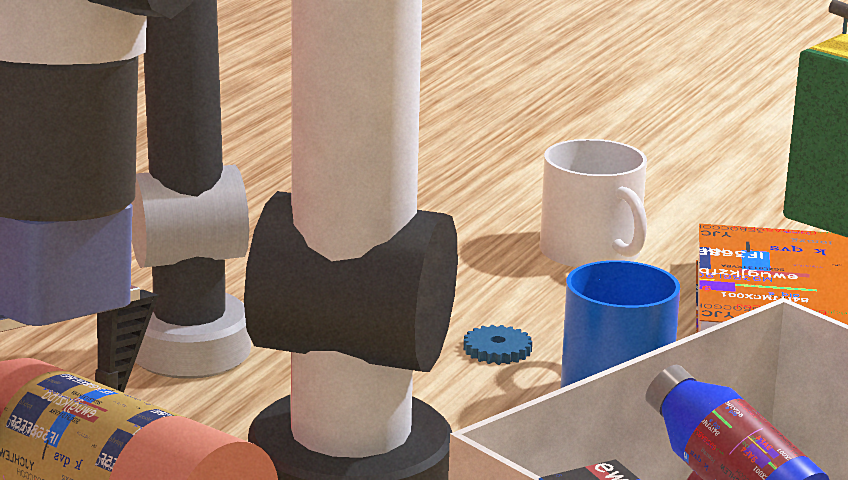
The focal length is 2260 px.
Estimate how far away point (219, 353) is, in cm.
162.3
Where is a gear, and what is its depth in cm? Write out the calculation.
Location: (497, 344)
Opposite edges: (463, 345), (531, 345)
Apparent size = 531 - 463 = 68 px
Actual size ~ 5.1 cm
Depth = focal length * actual size / apparent size = 2260 * 5.1 / 68 = 169.5 cm
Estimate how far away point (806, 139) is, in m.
1.070
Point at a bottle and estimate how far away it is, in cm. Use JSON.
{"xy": [724, 432], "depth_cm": 130.3}
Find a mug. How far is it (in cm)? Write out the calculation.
Location: (612, 325)
Opposite edges: (564, 323), (676, 329)
Apparent size = sqrt((676 - 564)**2 + (329 - 323)**2) = 112 px
Actual size ~ 7.9 cm
Depth = focal length * actual size / apparent size = 2260 * 7.9 / 112 = 159.4 cm
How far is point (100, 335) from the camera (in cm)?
100.8
